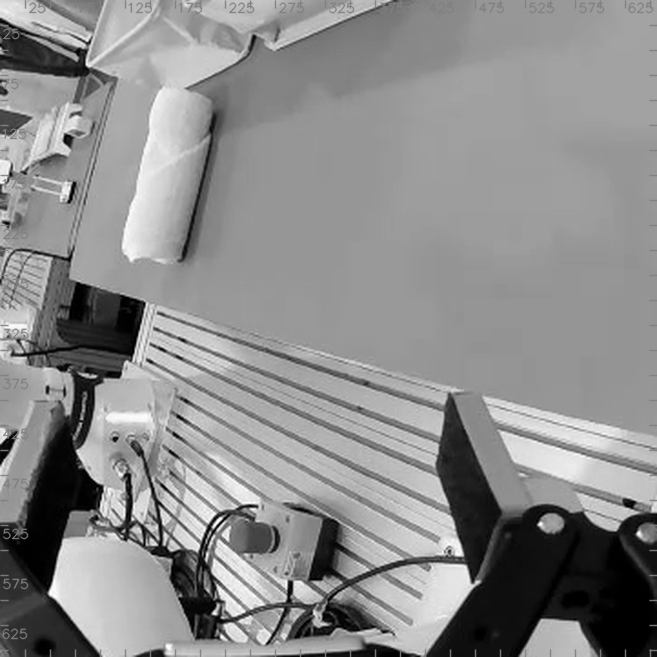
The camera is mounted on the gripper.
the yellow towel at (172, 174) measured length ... 21 cm
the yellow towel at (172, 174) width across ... 8 cm
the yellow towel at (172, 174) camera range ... 78 cm
